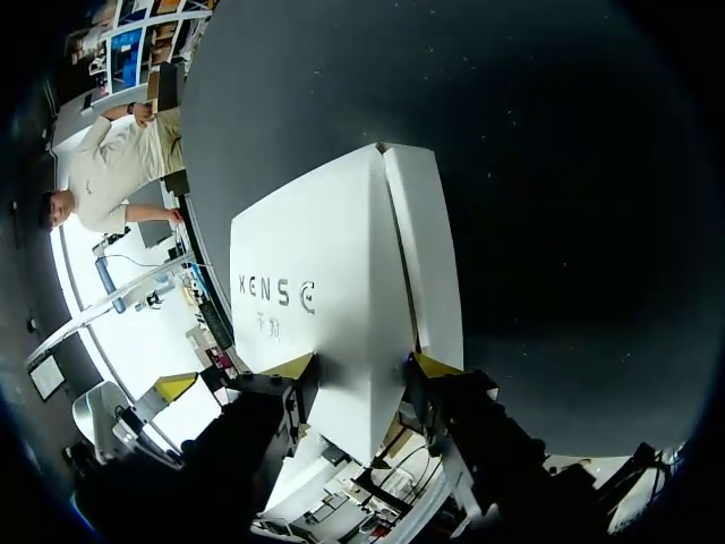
the surface at (205, 389) observed depth (cm): 248.7
shallower of the surface at (254, 92) and the surface at (300, 312): surface at (300, 312)
the surface at (265, 230) depth estimate (cm): 14.3
spatial distance the surface at (300, 312) to the surface at (293, 268) (cm): 2.3
how much farther the surface at (293, 268) is than the surface at (387, 309) (cm): 2.6
the surface at (282, 359) z distance from camera (cm): 14.2
